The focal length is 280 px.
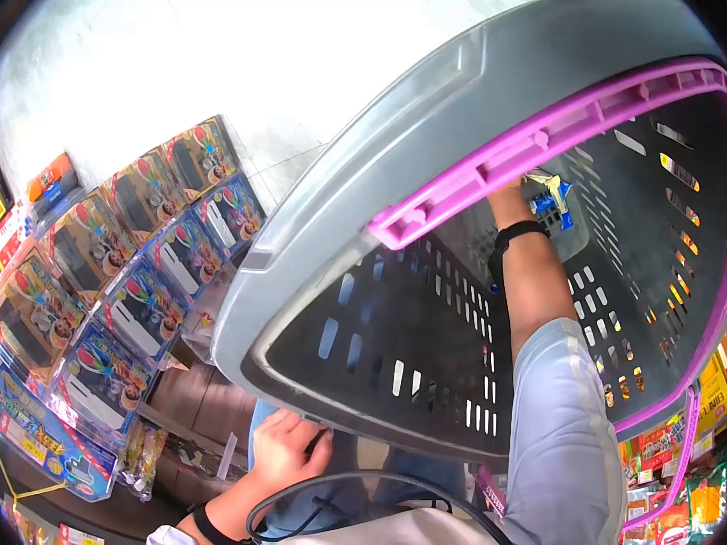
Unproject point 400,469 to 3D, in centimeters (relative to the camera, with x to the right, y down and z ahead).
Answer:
(6.5, 34.7, 40.2)

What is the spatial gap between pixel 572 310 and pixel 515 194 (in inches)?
7.25

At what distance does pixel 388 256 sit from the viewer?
0.403 meters

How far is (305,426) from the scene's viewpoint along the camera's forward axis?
9.66 inches

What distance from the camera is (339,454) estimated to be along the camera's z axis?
31.1cm

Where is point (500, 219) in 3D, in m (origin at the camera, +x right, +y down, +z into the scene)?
(0.180, -0.071, 0.333)

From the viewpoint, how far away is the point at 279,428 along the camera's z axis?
24.1 cm

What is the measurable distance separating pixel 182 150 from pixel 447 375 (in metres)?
0.623

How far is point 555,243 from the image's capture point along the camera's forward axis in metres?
0.499

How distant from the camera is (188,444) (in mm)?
380

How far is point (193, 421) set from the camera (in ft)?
3.051

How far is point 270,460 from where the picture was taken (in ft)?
0.739

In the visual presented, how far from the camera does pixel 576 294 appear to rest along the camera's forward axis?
1.565ft

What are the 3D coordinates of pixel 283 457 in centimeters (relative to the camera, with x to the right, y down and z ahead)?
(-8.0, 18.1, 22.2)
